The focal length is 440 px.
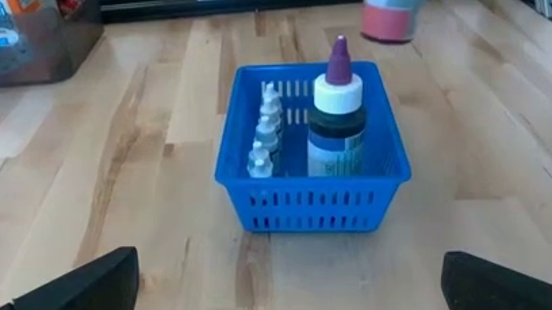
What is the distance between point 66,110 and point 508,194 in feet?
1.341

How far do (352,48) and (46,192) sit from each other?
1.202 ft

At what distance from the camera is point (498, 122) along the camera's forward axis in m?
0.392

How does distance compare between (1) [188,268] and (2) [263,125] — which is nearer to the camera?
(1) [188,268]

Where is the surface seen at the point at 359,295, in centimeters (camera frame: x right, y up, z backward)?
(4.8, -8.3, -25.3)

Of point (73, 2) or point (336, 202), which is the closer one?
point (336, 202)

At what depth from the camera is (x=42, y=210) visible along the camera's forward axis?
0.323 meters

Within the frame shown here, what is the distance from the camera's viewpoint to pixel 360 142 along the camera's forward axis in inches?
10.61

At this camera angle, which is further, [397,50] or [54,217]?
[397,50]

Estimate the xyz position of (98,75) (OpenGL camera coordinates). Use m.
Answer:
(-0.208, 0.093, -0.507)

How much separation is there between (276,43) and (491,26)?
10.40 inches

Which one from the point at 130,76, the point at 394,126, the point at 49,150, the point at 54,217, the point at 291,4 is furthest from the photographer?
the point at 291,4

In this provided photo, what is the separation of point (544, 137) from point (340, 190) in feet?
0.717

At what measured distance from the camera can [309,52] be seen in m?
0.530

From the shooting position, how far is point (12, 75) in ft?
1.575

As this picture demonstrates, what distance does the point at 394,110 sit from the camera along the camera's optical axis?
417 millimetres

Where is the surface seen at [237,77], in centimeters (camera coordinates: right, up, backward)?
(-3.2, 6.1, -35.7)

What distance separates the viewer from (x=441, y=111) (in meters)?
0.411

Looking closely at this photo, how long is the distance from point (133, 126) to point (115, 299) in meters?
0.346

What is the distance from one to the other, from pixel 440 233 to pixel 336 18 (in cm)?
39.5

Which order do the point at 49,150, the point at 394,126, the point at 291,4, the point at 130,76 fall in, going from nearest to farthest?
the point at 394,126 → the point at 49,150 → the point at 130,76 → the point at 291,4

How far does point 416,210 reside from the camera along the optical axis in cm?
30.9

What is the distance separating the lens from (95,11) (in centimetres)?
59.1
